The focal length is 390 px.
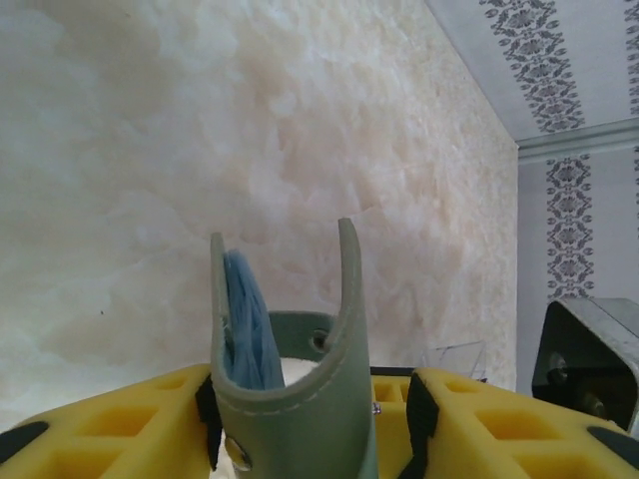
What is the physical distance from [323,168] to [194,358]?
153 mm

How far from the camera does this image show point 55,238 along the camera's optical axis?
0.483 feet

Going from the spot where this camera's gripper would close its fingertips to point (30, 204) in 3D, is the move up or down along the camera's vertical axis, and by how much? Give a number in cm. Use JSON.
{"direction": "up", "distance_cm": 4.8}

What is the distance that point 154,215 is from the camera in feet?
0.58

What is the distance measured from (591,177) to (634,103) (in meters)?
0.14

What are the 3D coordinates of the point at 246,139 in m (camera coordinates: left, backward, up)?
(0.038, -0.222, 0.059)

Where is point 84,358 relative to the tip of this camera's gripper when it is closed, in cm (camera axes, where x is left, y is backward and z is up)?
(9.1, -5.9, -1.1)

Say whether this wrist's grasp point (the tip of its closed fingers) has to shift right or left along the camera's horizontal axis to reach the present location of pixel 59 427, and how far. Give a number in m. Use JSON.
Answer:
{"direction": "left", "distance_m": 0.042}

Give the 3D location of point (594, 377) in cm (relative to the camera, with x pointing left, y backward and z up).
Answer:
(-8.2, -11.3, -3.9)

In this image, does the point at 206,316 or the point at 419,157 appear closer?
the point at 206,316

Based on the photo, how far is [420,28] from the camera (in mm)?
414

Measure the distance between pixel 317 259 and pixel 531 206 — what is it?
66.1 cm

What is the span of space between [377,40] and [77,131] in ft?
0.90

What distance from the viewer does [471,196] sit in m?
0.52

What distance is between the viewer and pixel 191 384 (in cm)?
7.9

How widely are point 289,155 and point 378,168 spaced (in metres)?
0.11

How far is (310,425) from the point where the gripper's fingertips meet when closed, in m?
0.03

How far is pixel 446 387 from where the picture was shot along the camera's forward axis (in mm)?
79

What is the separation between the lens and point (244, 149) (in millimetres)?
220

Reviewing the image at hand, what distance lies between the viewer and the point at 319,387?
0.07 m

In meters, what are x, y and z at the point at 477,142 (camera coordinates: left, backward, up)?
(-0.230, -0.545, 0.140)

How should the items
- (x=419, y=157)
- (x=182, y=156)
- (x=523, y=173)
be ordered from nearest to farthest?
(x=182, y=156) → (x=419, y=157) → (x=523, y=173)

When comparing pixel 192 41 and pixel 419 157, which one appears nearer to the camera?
pixel 192 41

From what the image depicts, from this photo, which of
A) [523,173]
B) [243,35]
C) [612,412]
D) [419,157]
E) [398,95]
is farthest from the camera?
[523,173]

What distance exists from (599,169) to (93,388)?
2.766 ft

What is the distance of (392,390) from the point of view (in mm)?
158

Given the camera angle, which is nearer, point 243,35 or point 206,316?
point 206,316
